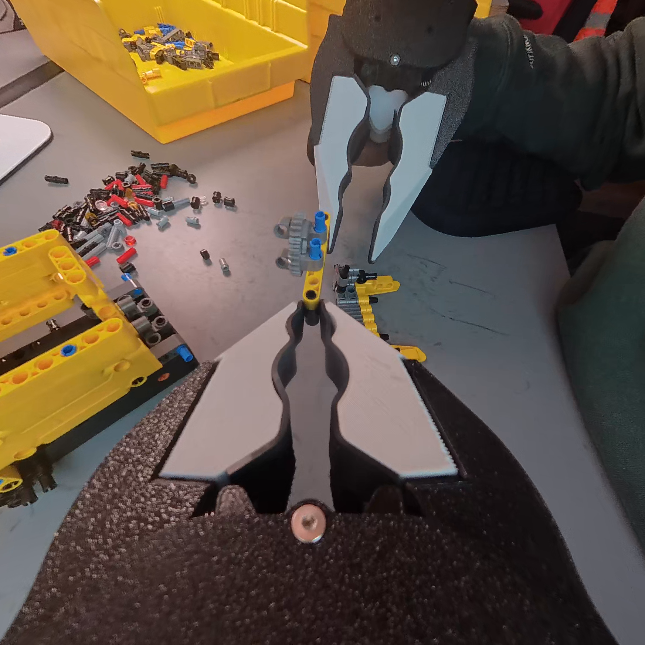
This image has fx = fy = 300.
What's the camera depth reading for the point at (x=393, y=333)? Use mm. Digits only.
214
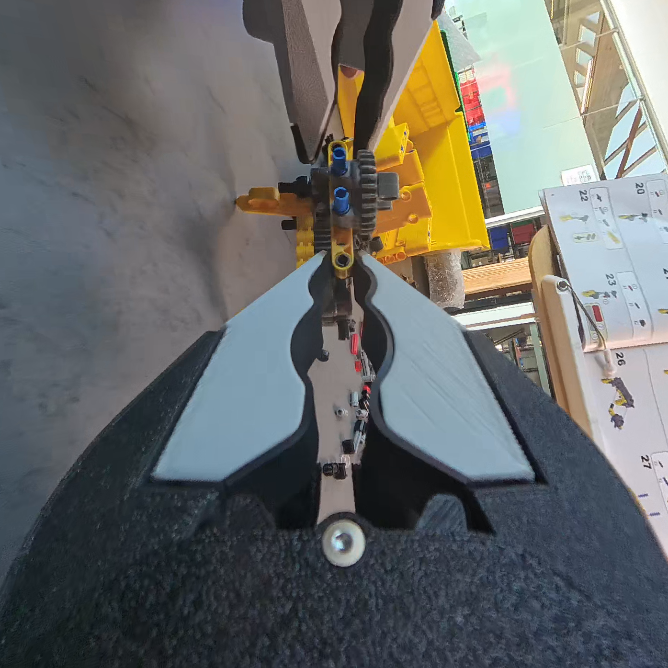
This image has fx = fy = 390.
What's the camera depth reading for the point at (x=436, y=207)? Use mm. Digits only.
576
